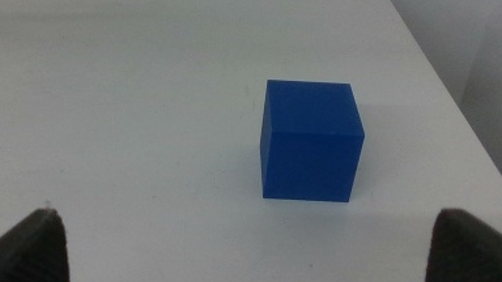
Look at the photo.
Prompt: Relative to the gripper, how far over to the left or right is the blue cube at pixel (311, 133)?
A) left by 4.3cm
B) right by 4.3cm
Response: B

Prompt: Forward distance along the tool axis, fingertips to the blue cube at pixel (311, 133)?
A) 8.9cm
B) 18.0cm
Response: B

